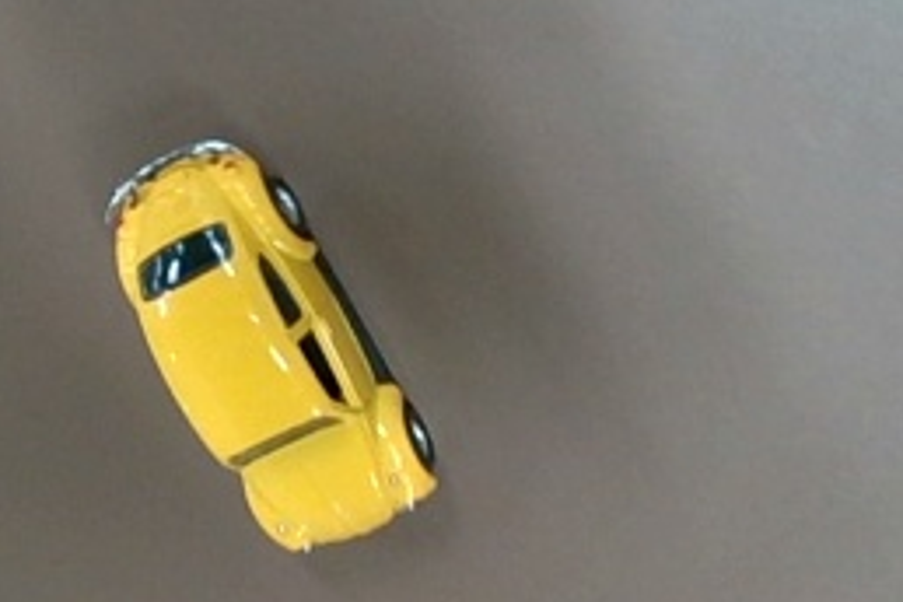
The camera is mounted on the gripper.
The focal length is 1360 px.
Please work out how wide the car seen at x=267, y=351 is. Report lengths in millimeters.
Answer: 51mm.
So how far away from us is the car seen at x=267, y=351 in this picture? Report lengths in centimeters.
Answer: 31.8cm.
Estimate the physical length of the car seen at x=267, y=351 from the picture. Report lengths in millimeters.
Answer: 107mm.
